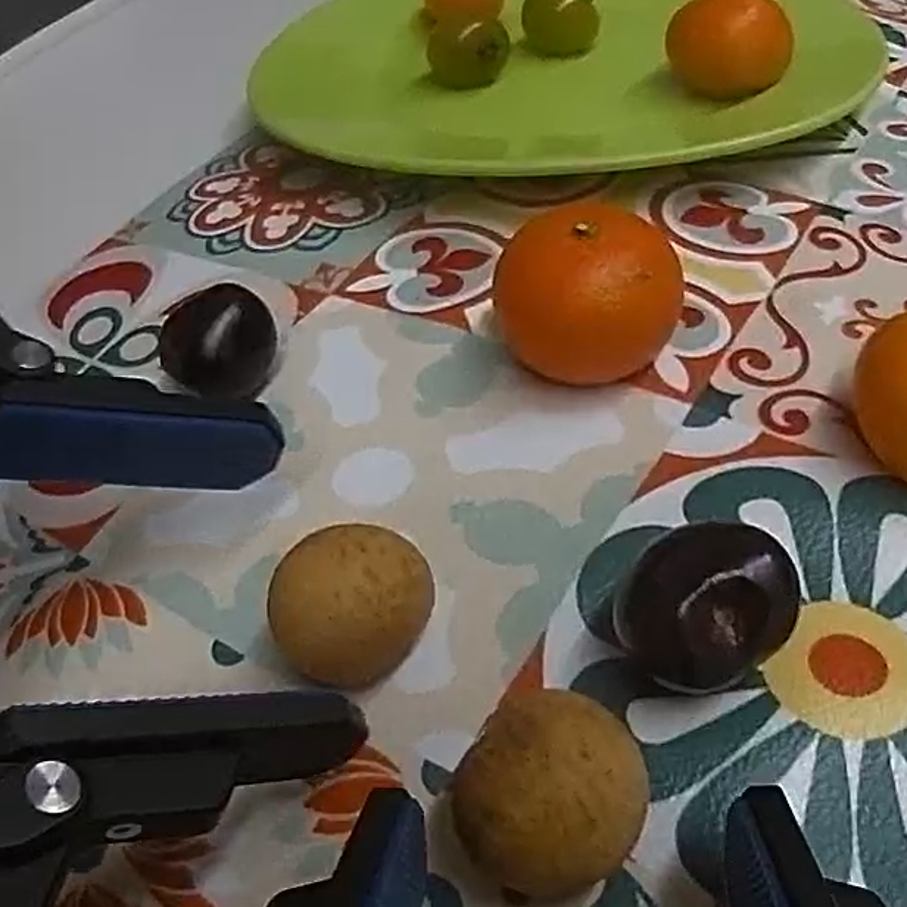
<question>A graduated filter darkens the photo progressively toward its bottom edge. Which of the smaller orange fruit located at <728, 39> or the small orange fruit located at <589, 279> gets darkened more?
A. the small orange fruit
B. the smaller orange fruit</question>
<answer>A</answer>
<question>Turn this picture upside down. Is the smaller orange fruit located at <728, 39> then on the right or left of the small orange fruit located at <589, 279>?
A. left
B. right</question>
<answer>A</answer>
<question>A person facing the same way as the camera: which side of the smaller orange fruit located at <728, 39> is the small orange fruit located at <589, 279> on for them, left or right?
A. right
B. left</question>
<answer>B</answer>
